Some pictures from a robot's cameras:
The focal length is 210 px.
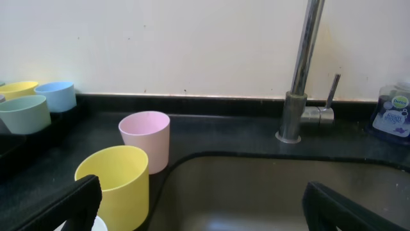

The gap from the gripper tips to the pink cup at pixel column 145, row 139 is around 8.3 inches.
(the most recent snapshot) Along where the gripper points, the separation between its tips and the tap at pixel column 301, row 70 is 10.9 inches.
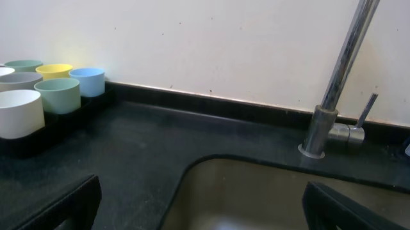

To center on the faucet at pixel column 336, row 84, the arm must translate right.
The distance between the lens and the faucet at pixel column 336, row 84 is 13.3 inches.
